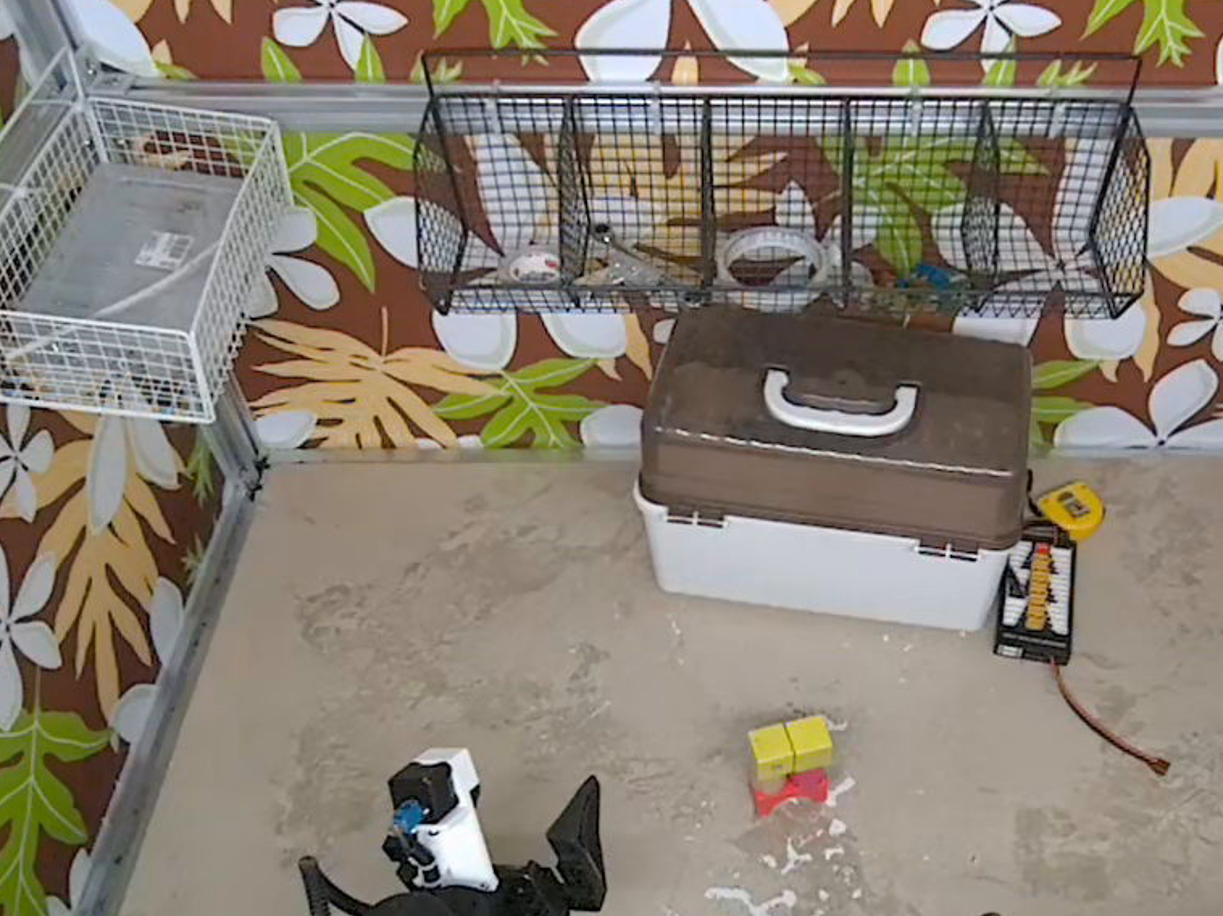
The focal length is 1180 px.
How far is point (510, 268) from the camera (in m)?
0.970
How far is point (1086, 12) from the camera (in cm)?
90.1
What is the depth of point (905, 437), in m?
0.968
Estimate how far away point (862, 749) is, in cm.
101.9
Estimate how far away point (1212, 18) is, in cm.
90.7
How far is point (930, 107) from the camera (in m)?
0.933
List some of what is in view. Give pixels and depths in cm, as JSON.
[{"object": "red wood block", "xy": [797, 784], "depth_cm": 95.5}, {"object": "yellow-green small cube", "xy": [810, 741], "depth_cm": 91.9}, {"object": "brown lid storage box", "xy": [859, 468], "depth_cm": 93.5}, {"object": "black battery pack", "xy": [1033, 591], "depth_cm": 109.5}, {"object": "black wire basket", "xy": [575, 179], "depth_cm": 98.3}, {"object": "yellow connector plug", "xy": [1073, 507], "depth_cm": 116.1}]
